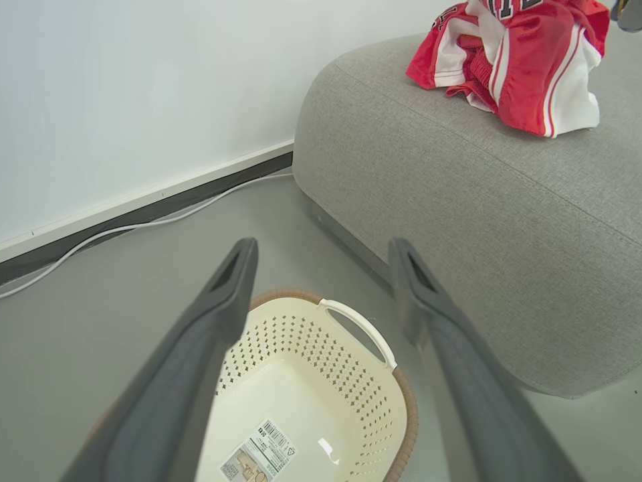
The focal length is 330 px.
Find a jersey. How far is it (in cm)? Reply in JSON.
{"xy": [509, 52], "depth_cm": 32.2}
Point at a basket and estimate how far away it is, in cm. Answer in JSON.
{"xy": [313, 420], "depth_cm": 41.7}
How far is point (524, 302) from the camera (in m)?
0.341
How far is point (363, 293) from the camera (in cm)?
55.5
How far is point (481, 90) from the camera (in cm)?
36.2
